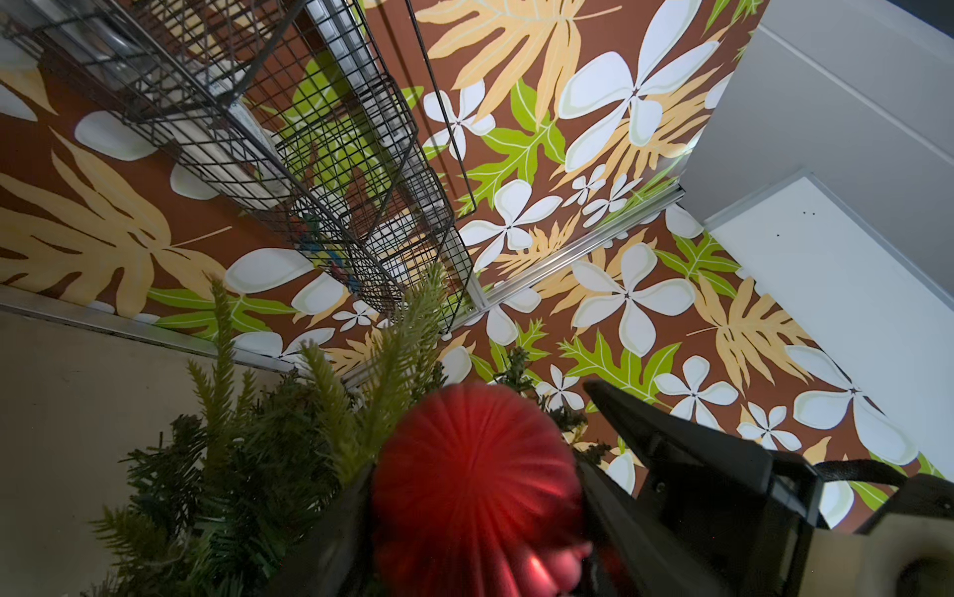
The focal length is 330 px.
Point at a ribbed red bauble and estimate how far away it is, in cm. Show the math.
Pixel: (475, 490)
Opposite edges: (372, 490), (581, 490)
Apparent span = 581 - 372 = 209 px
True span: about 4.7 cm
Depth = focal length * true span / apparent span = 330 * 4.7 / 209 = 7.4 cm
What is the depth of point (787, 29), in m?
1.456
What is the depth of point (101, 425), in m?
0.328
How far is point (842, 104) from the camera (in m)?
1.393
